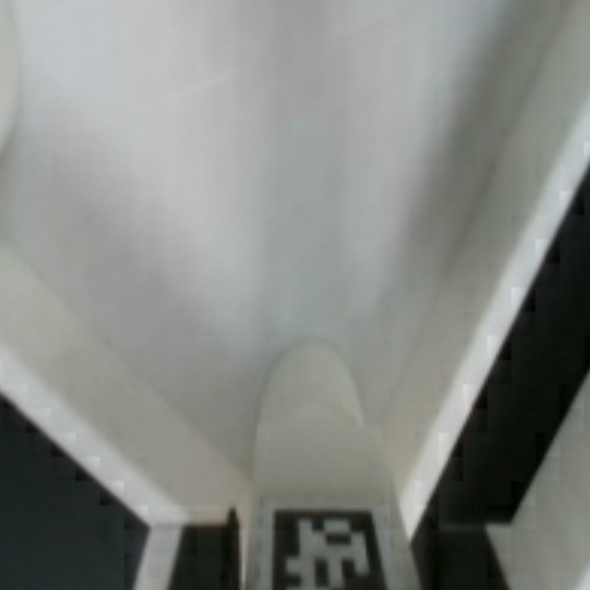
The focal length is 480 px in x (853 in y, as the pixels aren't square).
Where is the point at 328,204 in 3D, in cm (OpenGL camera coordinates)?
(1.0, 1.5, -14.4)

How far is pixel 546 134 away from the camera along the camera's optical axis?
134 millimetres

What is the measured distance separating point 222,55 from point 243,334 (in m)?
0.048

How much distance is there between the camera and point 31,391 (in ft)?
0.423

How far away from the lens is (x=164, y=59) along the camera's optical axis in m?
0.136

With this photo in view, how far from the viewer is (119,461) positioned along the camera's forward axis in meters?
0.135

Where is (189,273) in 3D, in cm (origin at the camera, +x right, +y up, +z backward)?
(-3.2, 0.4, -14.7)

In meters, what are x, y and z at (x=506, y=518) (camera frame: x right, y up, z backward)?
(0.073, -0.044, -0.165)

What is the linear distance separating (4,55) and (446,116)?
0.408ft

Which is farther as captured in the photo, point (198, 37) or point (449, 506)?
point (449, 506)

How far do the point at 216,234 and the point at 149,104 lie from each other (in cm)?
2.8

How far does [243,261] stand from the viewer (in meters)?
0.147

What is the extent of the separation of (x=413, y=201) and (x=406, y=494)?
0.050 metres

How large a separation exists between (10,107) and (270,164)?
73 mm

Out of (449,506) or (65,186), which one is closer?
(65,186)

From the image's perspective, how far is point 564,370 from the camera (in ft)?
0.510

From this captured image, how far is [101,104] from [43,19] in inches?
0.74

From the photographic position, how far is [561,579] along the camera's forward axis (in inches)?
5.52

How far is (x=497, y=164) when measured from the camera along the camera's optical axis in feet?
0.472

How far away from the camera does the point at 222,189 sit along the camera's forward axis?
0.143 meters

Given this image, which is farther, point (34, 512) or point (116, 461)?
point (34, 512)
